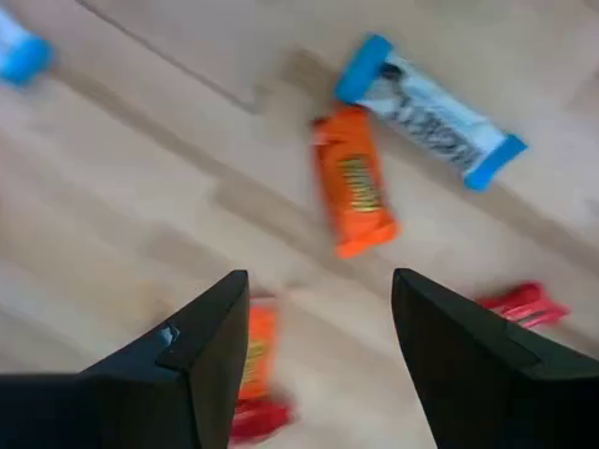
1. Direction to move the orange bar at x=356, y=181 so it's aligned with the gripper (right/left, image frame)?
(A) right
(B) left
(B) left
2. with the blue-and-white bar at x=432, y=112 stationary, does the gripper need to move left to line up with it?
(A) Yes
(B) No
(B) No
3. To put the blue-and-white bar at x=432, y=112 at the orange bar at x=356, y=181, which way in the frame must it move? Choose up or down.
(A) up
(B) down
(B) down
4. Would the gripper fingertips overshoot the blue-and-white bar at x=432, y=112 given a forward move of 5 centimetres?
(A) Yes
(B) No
(B) No
